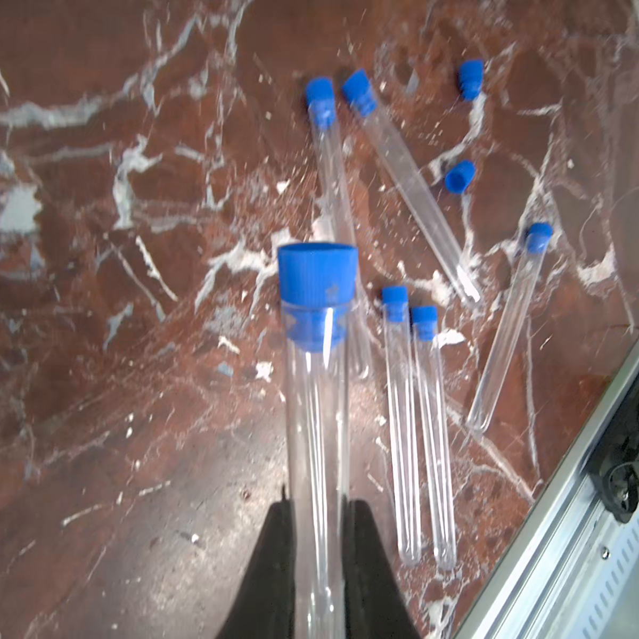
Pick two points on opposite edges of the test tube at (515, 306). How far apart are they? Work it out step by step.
True size ≈ 15.8 cm
Edge pixels: (476, 431), (543, 222)
Apparent size = √((543 - 476)² + (431 - 222)²) = 219 px
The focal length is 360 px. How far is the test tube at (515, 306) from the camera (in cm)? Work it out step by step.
Depth = focal length · true size / apparent size = 360 · 15.8 / 219 = 26.0 cm
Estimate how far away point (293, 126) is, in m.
0.203
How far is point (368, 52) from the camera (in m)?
0.226
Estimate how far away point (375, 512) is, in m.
0.220
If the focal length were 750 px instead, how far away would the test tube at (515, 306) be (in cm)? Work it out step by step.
Depth = focal length · true size / apparent size = 750 · 15.8 / 219 = 54.1 cm
